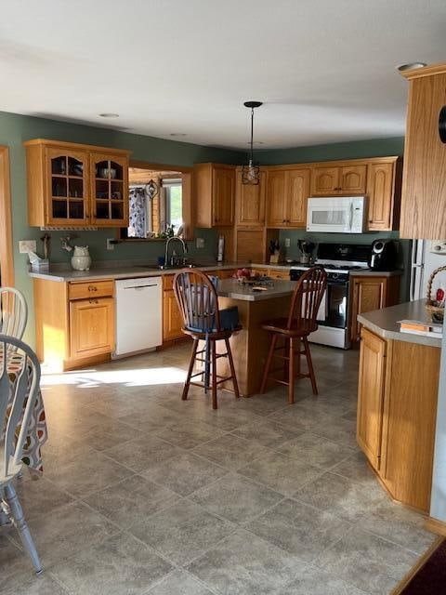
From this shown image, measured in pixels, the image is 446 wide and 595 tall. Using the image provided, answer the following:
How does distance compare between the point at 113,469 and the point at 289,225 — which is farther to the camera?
the point at 289,225

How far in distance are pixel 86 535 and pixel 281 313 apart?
2661 mm

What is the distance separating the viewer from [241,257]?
7.18 metres

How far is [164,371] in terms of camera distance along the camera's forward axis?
501 cm

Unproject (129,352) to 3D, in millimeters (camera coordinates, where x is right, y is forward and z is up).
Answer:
(-973, 5449, -576)

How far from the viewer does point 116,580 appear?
2.10m

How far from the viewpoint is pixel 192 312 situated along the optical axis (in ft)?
13.2

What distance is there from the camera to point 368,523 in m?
2.52

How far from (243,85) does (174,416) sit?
245cm

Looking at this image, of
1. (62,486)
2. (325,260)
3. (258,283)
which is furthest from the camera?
(325,260)

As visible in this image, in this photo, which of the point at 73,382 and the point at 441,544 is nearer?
the point at 441,544

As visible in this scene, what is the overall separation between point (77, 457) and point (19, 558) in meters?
0.94

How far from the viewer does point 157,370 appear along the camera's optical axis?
5035 millimetres

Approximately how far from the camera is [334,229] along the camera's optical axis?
6180 mm

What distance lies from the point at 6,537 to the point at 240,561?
1.07 meters

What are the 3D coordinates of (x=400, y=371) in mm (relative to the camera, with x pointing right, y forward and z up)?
(889, 2629, -371)

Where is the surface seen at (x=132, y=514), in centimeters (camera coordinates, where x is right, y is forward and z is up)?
(-45, 257, -107)

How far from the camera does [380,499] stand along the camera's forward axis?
108 inches

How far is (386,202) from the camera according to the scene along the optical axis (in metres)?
5.80

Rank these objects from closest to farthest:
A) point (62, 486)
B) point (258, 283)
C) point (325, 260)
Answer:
point (62, 486) → point (258, 283) → point (325, 260)

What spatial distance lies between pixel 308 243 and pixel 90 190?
2.86 meters

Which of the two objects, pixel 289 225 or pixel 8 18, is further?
pixel 289 225

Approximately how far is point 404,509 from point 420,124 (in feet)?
6.25
